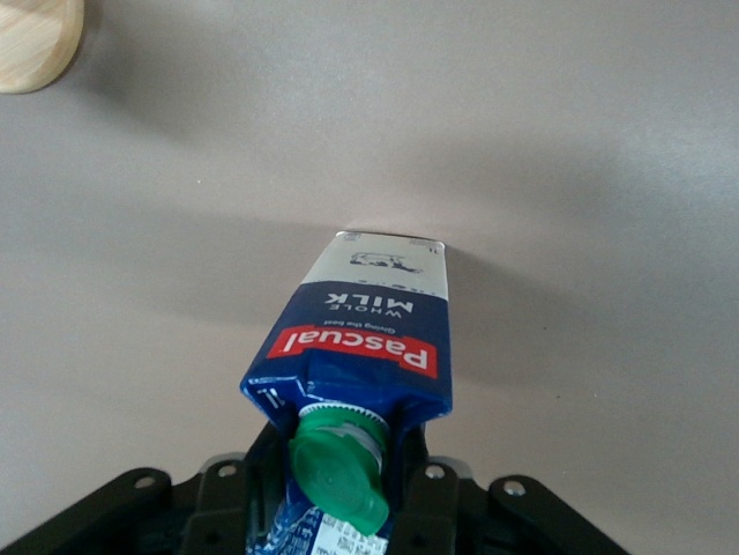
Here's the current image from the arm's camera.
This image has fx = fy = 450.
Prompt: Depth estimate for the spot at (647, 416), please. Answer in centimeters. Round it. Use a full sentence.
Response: The spot at (647, 416) sits 33 cm from the camera.

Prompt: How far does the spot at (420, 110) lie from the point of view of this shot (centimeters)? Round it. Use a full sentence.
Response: In this image, the depth of the spot at (420, 110) is roughly 28 cm.

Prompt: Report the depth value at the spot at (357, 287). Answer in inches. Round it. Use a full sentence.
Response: The z-distance from the camera to the spot at (357, 287) is 8 in.

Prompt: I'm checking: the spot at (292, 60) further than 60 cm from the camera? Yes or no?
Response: no

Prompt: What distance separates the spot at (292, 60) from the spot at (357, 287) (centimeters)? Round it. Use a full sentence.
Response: A straight line from the spot at (292, 60) to the spot at (357, 287) would be 17 cm long.

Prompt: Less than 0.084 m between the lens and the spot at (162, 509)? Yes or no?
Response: no

